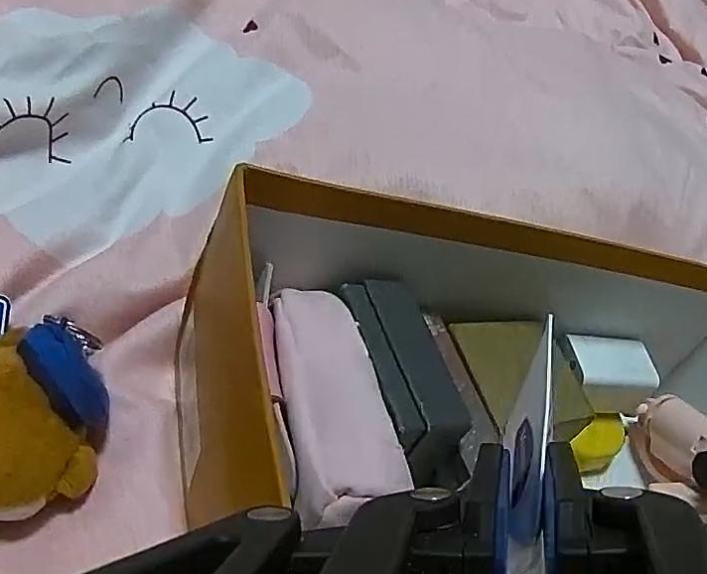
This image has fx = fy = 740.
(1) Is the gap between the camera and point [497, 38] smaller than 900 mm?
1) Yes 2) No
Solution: 1
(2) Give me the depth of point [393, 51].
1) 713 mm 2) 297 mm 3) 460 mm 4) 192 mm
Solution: 3
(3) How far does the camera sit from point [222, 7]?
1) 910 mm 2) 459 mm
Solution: 2
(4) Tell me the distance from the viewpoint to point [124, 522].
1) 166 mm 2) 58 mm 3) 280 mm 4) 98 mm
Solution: 3
